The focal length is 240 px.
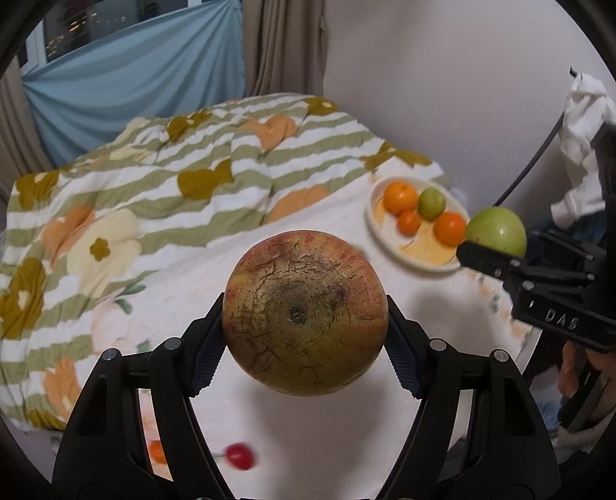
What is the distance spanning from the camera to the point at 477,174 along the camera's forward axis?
2.304 feet

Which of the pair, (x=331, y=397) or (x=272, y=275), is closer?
(x=272, y=275)

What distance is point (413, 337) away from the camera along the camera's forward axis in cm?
7.7

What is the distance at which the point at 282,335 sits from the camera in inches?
2.88

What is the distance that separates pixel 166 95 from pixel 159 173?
769 mm

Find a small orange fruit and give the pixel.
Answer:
(157, 450)

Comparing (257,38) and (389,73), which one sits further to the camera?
(257,38)

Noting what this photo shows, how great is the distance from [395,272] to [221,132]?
2.643 ft

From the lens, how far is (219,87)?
1.164 m

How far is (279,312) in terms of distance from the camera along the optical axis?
76mm

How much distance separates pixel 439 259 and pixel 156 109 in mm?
1477

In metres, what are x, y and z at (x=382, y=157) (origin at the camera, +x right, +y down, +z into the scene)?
(0.229, -0.237, 0.670)

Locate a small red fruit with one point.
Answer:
(239,456)

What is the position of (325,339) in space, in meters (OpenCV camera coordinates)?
(0.006, 0.034, 0.072)

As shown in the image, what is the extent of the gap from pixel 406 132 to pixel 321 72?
0.657 metres

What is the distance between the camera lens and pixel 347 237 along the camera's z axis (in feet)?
1.158

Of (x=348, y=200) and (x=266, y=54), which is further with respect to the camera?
(x=266, y=54)

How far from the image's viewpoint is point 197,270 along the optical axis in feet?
0.988

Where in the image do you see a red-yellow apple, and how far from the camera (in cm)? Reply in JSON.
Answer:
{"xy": [305, 312], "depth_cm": 7.5}

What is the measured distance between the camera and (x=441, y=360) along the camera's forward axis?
0.202 feet
